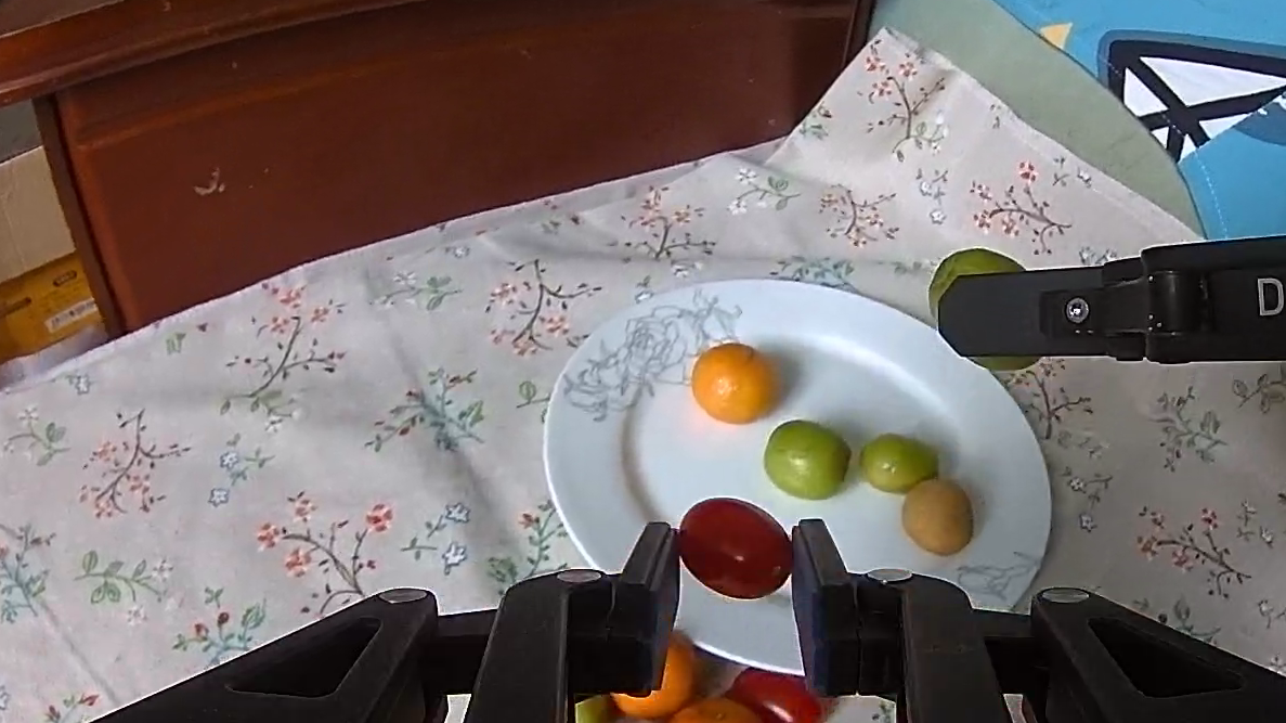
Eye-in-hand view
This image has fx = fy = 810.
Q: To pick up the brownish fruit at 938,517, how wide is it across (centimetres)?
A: Around 3 centimetres, I'd say.
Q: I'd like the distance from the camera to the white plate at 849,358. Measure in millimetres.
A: Around 367 millimetres.
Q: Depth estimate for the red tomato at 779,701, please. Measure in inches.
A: Somewhere near 9 inches.
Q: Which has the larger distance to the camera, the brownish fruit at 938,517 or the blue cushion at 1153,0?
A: The more distant is the blue cushion.
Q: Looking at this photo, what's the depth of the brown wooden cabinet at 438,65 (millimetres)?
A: Its depth is about 326 millimetres.
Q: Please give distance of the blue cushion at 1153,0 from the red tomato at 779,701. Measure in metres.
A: ~0.34 metres
